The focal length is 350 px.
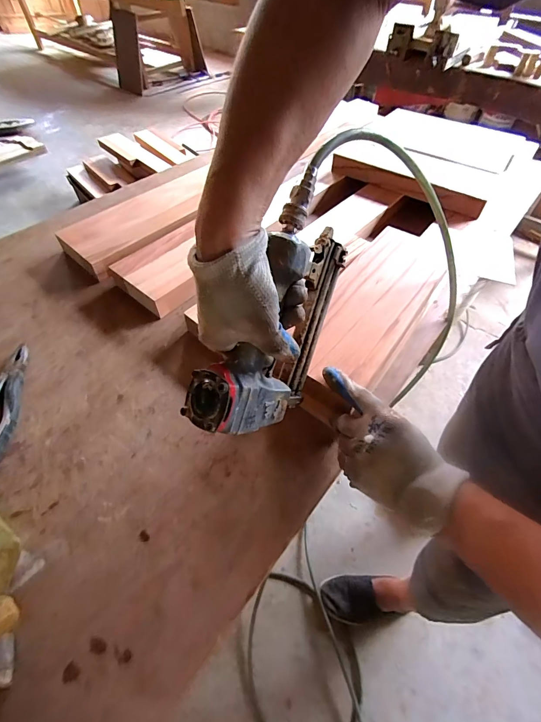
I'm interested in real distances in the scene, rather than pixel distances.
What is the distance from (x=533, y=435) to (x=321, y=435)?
0.829 feet

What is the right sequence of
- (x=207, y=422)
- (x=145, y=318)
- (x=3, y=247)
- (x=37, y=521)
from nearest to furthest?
(x=207, y=422), (x=37, y=521), (x=145, y=318), (x=3, y=247)

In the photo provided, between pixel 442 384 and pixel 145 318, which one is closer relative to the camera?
pixel 145 318

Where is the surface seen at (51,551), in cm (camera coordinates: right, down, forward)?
(-24.3, 20.9, 42.0)

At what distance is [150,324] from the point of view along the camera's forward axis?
2.014ft

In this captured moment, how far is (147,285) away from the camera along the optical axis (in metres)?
0.603

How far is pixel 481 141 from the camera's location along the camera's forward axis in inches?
37.53

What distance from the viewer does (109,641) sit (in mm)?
377

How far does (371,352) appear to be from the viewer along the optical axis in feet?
1.530

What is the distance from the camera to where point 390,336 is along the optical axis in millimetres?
482

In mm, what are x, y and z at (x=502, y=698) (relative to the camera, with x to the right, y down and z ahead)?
(552, 790, 891)

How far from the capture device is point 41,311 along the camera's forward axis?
622 mm

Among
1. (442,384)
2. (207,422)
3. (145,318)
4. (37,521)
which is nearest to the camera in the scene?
(207,422)

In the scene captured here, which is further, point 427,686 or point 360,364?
point 427,686

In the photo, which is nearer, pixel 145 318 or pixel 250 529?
pixel 250 529

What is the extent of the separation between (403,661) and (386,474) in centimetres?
89.1

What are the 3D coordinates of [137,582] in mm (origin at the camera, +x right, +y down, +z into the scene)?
(-139, 229, 395)

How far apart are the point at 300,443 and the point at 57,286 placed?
1.779 ft

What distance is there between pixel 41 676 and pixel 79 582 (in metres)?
0.071

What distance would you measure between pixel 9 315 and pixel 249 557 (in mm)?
565

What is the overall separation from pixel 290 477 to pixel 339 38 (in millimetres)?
451

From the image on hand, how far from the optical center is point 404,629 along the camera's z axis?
982 mm

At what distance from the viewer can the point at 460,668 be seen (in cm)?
93.0
